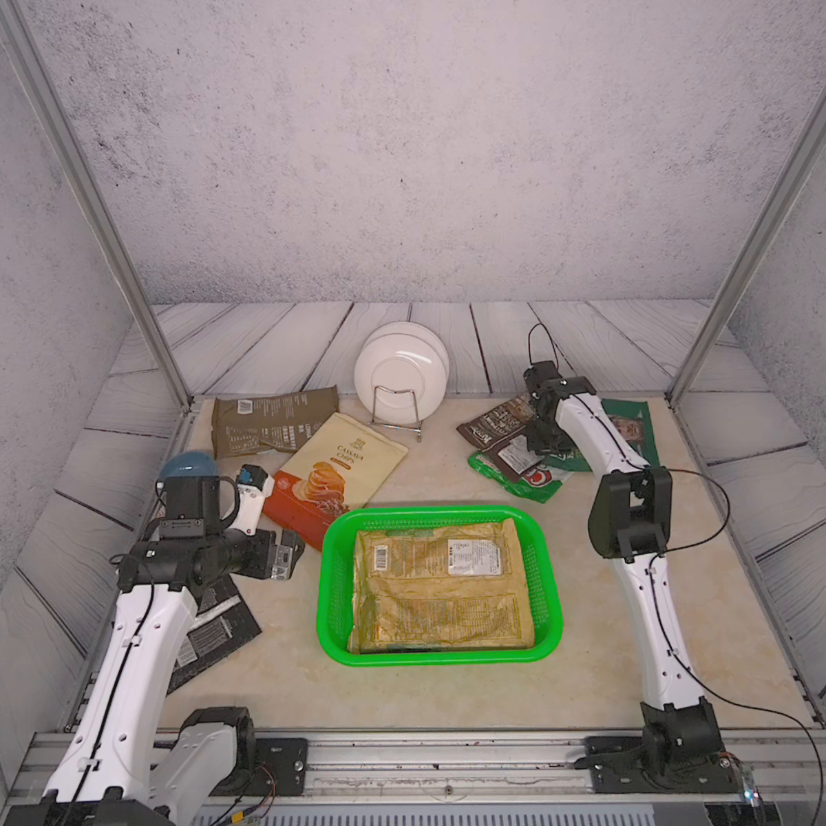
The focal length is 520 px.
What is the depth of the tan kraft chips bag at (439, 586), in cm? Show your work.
Endpoints: (351, 588), (527, 583)
Real size ≈ 29.8 cm
Size in the image = √((527 - 351)² + (588 - 583)²) = 176 px
Distance from the camera = focal length · real size / size in the image = 520 · 29.8 / 176 = 88.0 cm
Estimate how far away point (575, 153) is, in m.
0.864
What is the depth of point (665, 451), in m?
1.133
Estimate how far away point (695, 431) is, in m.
1.215
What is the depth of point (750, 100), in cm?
80.6
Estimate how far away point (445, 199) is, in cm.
92.1
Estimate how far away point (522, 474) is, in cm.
106.8
